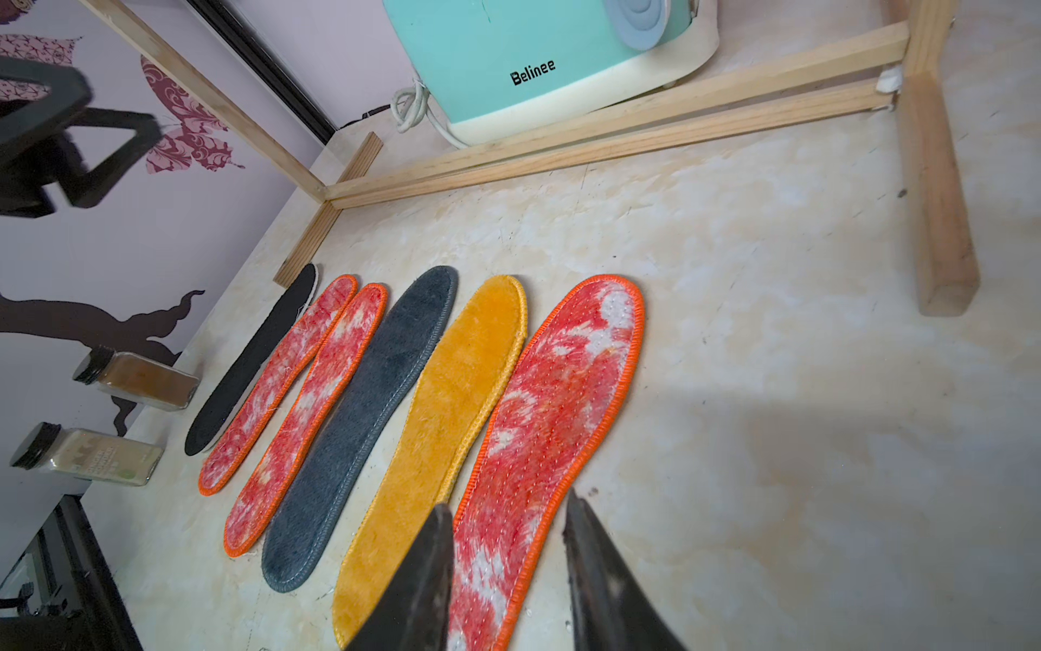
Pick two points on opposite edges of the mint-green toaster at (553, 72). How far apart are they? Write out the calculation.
Real span ≈ 25.4 cm
Endpoints: (417, 72), (691, 72)
Apparent span = 691 - 417 = 274 px
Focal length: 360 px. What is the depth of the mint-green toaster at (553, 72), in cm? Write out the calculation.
Distance from the camera = focal length · real span / apparent span = 360 · 25.4 / 274 = 33.4 cm
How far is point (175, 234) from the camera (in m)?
0.630
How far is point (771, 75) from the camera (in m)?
0.221
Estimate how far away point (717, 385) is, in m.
0.187
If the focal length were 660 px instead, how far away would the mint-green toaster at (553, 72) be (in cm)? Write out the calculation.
Distance from the camera = focal length · real span / apparent span = 660 · 25.4 / 274 = 61.2 cm
